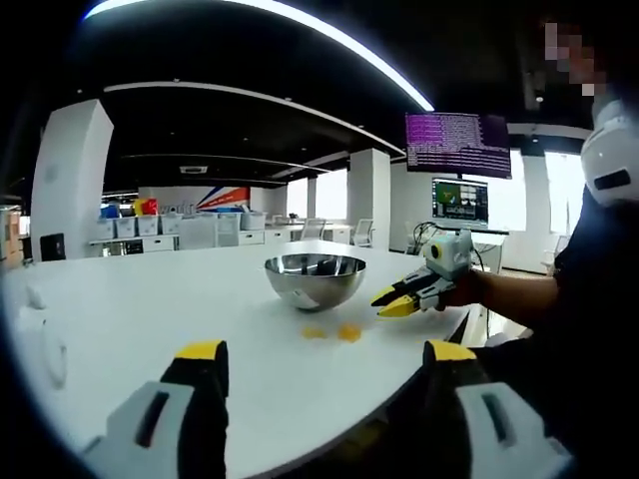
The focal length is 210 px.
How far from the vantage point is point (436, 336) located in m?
0.280

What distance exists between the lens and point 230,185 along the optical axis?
6.390m

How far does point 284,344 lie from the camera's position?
10.80 inches

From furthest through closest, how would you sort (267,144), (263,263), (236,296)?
(267,144), (263,263), (236,296)

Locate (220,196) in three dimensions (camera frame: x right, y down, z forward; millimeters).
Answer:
(-3519, -1564, 6233)

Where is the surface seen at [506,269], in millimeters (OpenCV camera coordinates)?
(3620, 534, 3061)

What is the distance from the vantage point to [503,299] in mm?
272

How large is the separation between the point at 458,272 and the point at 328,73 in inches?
112.83

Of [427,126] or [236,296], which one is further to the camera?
[427,126]

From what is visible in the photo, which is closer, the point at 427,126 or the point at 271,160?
the point at 427,126

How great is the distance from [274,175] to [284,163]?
700mm

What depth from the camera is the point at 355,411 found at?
15.5cm

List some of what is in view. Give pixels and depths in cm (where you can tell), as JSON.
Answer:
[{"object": "stainless steel bowl", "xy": [315, 278], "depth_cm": 31.9}, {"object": "white table", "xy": [119, 320]}]

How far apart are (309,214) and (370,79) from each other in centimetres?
413.3

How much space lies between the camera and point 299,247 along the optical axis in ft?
3.904

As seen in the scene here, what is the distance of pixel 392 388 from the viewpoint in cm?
18.4

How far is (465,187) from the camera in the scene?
3.100 ft

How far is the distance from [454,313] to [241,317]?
0.415 meters
